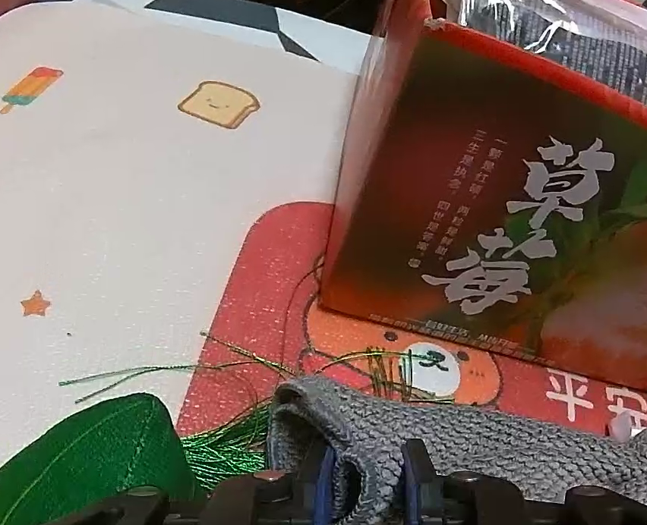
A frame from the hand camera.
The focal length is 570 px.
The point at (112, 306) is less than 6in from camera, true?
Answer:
No.
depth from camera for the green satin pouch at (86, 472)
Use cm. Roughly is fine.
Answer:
12
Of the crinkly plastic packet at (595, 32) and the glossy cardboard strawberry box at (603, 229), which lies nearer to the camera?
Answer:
glossy cardboard strawberry box
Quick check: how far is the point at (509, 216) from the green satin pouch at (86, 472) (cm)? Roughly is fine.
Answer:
15
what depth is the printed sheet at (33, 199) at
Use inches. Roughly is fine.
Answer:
9
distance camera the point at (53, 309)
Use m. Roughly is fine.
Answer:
0.20
